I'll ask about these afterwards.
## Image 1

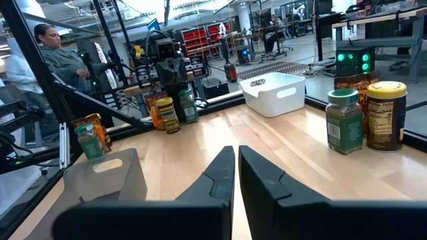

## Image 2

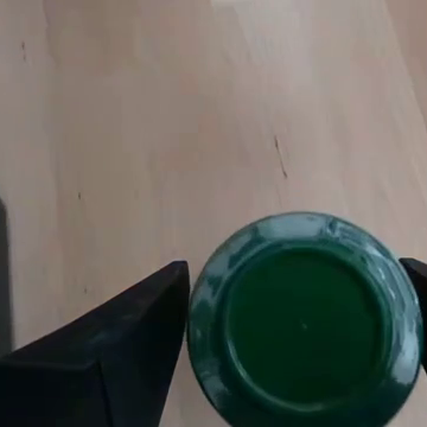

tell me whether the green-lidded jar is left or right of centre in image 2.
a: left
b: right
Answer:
b: right
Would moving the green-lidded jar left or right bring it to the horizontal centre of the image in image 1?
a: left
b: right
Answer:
a: left
